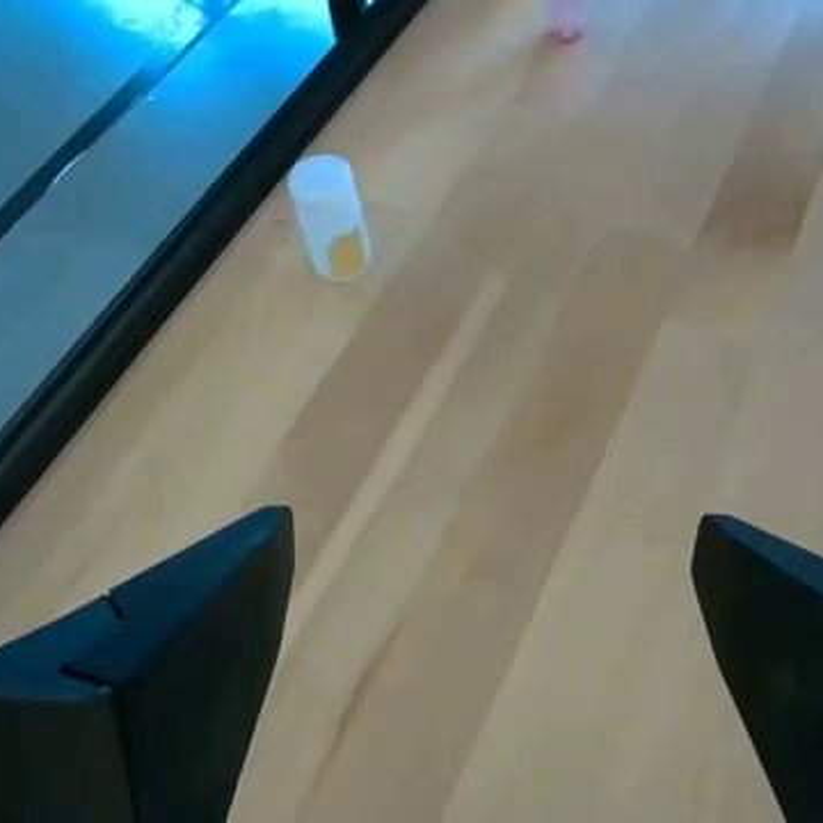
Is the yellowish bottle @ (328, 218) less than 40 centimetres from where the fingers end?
yes
